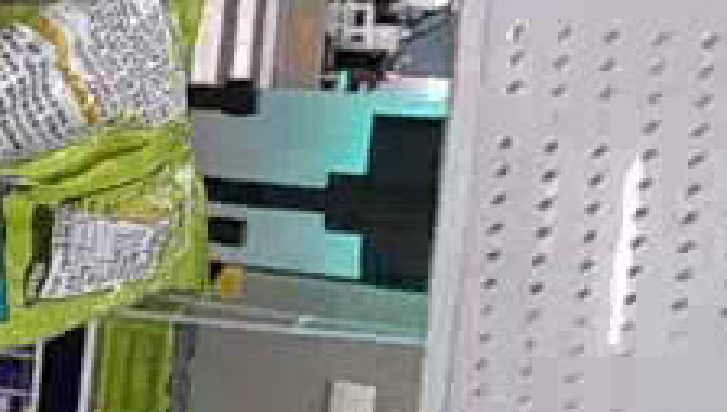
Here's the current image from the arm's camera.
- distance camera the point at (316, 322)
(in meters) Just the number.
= 2.089
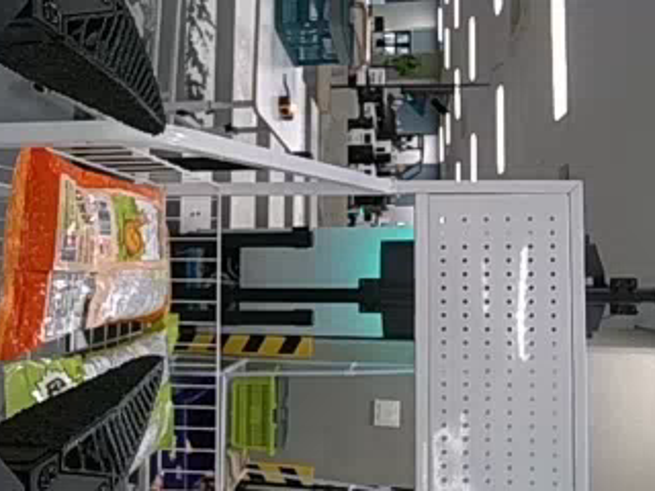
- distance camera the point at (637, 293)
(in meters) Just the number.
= 1.295
